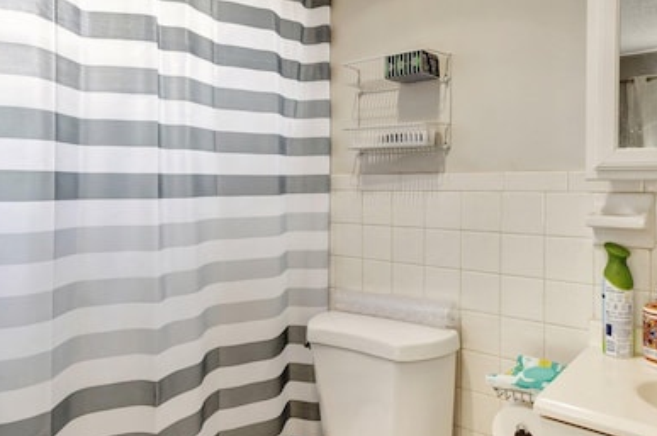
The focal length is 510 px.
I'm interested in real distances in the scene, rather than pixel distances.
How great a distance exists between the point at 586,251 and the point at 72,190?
125cm

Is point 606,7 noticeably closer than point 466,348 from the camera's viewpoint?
Yes

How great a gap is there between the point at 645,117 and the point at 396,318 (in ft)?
2.79

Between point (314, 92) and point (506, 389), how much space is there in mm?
1085

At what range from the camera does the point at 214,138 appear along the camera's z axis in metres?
1.46

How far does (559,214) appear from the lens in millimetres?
1329

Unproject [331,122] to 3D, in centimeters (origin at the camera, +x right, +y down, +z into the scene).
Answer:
(1, -34, 177)

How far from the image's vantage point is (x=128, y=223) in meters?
1.23

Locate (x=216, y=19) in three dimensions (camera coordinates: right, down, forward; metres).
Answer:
(-0.33, -0.58, 1.45)

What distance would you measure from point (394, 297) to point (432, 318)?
0.49 feet

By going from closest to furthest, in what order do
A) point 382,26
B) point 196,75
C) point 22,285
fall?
point 22,285 → point 196,75 → point 382,26

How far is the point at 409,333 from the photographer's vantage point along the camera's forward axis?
4.74 feet

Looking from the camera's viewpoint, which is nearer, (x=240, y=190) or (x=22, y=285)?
(x=22, y=285)

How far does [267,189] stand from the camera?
5.27ft

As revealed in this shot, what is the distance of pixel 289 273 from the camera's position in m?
1.70

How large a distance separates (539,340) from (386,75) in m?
0.86

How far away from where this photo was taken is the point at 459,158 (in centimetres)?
149

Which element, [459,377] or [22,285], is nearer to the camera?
[22,285]

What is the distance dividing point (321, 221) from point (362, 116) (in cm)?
39

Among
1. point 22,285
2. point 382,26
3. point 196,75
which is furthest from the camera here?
point 382,26

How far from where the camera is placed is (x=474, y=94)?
4.78 feet

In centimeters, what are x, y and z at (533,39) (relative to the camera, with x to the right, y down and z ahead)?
(54, -47, 135)

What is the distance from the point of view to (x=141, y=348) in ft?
4.19
